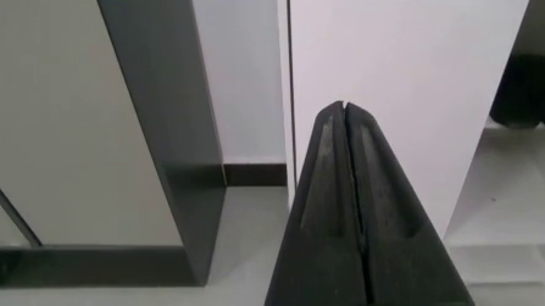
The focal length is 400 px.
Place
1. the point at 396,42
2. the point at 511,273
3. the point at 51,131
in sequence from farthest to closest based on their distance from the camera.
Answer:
the point at 511,273 → the point at 51,131 → the point at 396,42

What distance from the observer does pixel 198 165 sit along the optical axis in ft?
2.472

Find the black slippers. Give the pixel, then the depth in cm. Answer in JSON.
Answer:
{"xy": [543, 93], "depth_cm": 59.2}

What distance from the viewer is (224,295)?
2.661 ft

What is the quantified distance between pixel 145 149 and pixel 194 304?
0.388m

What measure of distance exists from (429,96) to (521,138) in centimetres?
49.1

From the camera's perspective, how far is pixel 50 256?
2.834 ft

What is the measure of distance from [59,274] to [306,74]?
688 millimetres

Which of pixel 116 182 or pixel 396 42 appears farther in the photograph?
pixel 116 182

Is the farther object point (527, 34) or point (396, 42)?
point (527, 34)

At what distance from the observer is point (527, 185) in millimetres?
747

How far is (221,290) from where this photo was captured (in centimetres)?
82.1

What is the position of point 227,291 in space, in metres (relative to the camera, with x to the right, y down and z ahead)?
(-0.086, 0.271, 0.817)

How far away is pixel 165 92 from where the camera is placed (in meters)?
0.589

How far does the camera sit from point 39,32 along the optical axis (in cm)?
44.2

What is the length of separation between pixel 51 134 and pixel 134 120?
122mm

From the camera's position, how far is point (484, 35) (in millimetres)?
406

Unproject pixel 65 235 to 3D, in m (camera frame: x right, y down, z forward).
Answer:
(-0.342, 0.137, 0.716)
